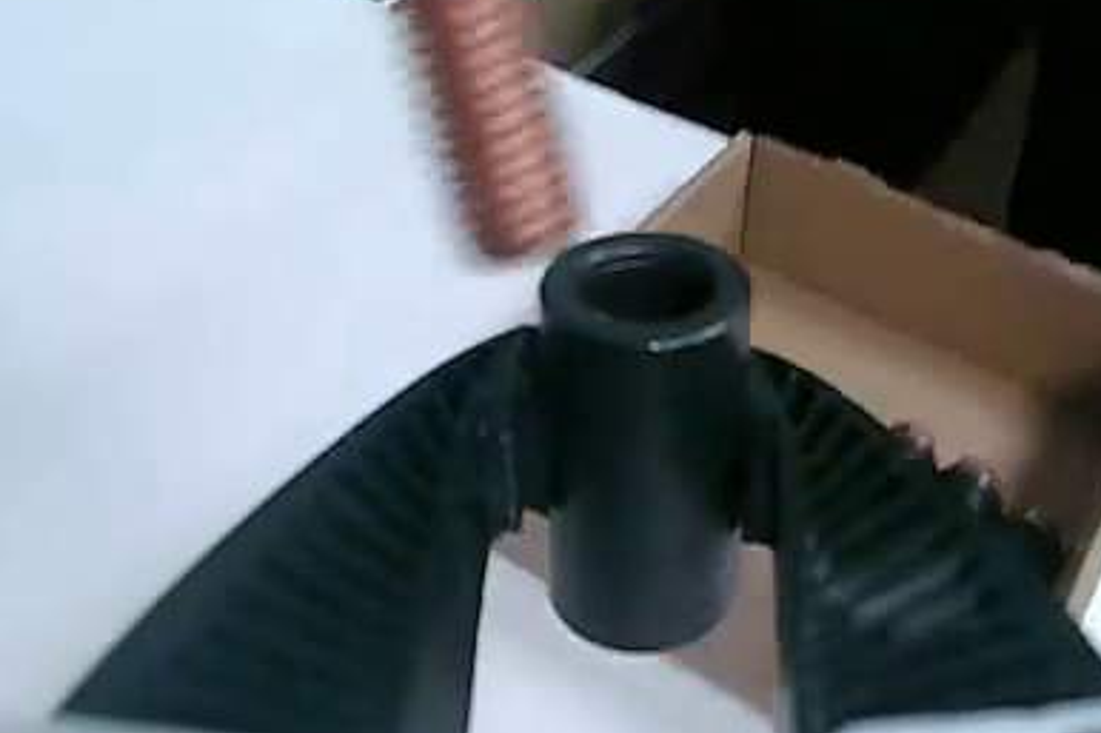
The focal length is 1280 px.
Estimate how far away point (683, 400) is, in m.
0.124
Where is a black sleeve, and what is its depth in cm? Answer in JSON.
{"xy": [646, 474], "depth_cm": 12.7}
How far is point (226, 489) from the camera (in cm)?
34.5
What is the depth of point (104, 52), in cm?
50.7
